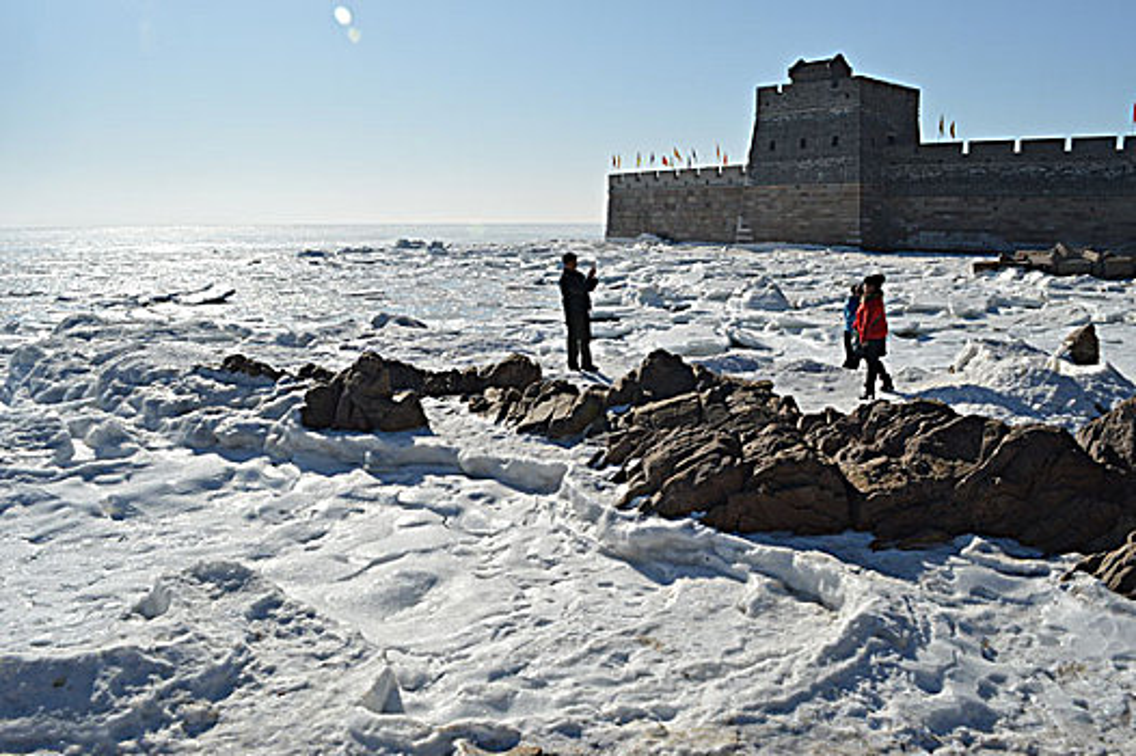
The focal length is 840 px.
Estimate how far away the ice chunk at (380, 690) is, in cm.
289.6
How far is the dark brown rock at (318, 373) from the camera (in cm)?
814.5
